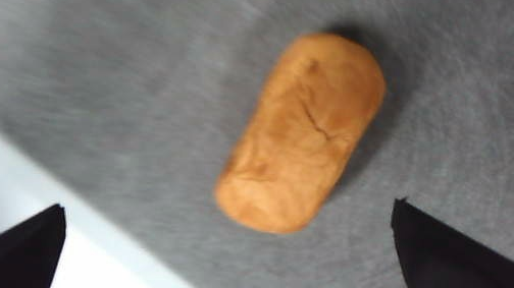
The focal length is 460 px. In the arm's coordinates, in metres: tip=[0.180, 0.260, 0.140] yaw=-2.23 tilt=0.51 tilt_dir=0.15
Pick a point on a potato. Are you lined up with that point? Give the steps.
Potato: pixel (302, 131)
Spot straight below the gripper: (291, 178)
Error right in the picture ≈ 0.005 m
Error up in the picture ≈ 0.019 m
Picture right, in the arm's axes = (cos(yaw), sin(yaw)) = (cos(-2.23), sin(-2.23)) = (-0.612, -0.790)
Picture up, in the arm's axes = (-sin(yaw), cos(yaw)) = (0.790, -0.612)
Move = error right × picture right + error up × picture up = 0.005 × (-0.612, -0.790) + 0.019 × (0.790, -0.612) = (0.012, -0.016) m
Goal = tip + move = (0.180, 0.260) + (0.012, -0.016) = (0.192, 0.244) m
Length of the move = √(0.012² + (-0.016)²) = 0.02000 m
Lined up (within 0.02 m)? 0.02000 ≥ 0.02, so no
